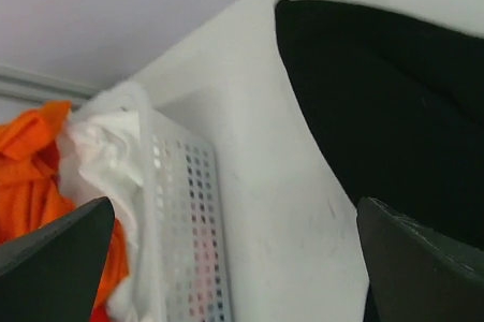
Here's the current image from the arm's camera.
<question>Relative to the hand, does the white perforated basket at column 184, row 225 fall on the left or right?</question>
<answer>Left.</answer>
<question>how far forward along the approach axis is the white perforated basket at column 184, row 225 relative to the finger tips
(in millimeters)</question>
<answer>92 mm.</answer>
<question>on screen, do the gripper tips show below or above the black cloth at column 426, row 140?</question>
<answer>Below.</answer>
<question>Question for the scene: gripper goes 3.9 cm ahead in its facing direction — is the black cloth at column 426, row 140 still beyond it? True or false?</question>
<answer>True.</answer>
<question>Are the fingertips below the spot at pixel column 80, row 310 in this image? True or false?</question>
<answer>False.</answer>
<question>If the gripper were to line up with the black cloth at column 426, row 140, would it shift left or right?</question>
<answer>Right.</answer>
